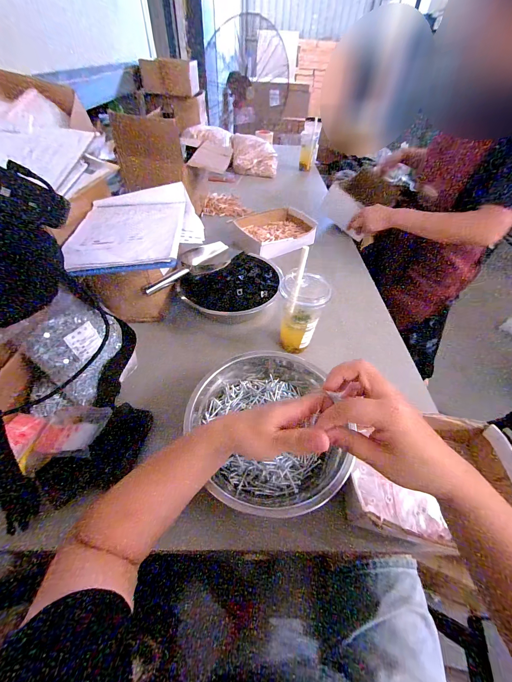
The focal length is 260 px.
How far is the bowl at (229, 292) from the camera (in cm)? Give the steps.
Edge pixels: (192, 309), (281, 272)
Actual size ≈ 22.7 cm
Size in the image = sqrt((281 - 192)^2 + (309 - 272)^2) = 96 px
Depth = focal length * actual size / size in the image = 260 * 22.7 / 96 = 61.5 cm
